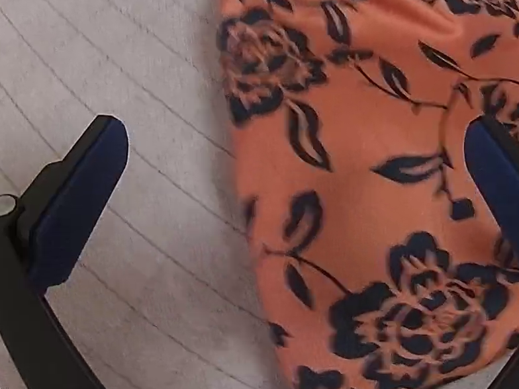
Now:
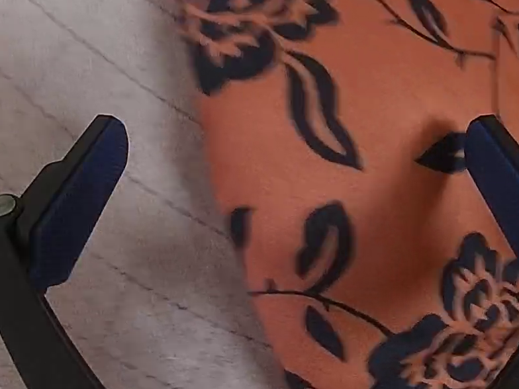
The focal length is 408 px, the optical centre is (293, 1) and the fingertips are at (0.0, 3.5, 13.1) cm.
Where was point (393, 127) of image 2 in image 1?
[357, 148]
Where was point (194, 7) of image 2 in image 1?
[233, 72]
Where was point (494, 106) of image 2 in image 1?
[441, 141]
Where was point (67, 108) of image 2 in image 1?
[141, 140]
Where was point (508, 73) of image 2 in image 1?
[459, 119]
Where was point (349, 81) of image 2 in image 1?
[329, 118]
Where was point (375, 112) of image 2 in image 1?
[345, 138]
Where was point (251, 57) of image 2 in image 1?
[266, 102]
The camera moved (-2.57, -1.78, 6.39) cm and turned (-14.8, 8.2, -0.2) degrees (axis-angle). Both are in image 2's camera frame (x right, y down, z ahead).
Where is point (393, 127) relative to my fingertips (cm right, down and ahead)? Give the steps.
In image 1: (357, 148)
Lens distortion: small
Without the rotation = (357, 148) rotated by (14.8, -8.2, 0.2) degrees = (296, 36)
Disparity in x = 296 - 393 = -97 px
Pixels from centre = 296 - 293 = 3 px
Depth = (focal length * move right - pixels from centre * move ahead) / disparity = (408 * (-2.57) - 3 * 6.39) / (-97) = (-1048.56 - 19.17) / (-97) = -1067.73 / (-97) = 11.0 cm
Right of the camera ~ 2.9 cm
Down from the camera ~ 3.6 cm
Offset = (right, down, depth) - fingertips = (2.9, 3.6, 11.0) - (0.0, 3.5, 13.1) = (2.9, 0.1, -2.1) cm
Between the fingers? maybe
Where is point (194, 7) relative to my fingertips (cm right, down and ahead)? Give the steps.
In image 1: (233, 72)
Lens distortion: small
Without the rotation = (233, 72) rotated by (14.8, -8.2, 0.2) degrees = (172, -34)
Disparity in y = -34 - 7 = -41 px
Pixels from centre = -34 - 1 = -35 px
Depth = (focal length * move down - pixels from centre * move ahead) / disparity = (408 * (-1.78) - (-35) * 6.39) / (-41) = (-726.24 - (-223.65)) / (-41) = -502.59 / (-41) = 12.3 cm
Right of the camera = (x - centre x) * depth / focal length = (194 - 293) * 12.3 / 408 = -3.0 cm
Down from the camera = (y - centre y) * depth / focal length = (7 - 1) * 12.3 / 408 = 0.2 cm
Offset = (right, down, depth) - fingertips = (-3.0, 0.2, 12.3) - (0.0, 3.5, 13.1) = (-3.0, -3.3, -0.8) cm
Between the fingers? no
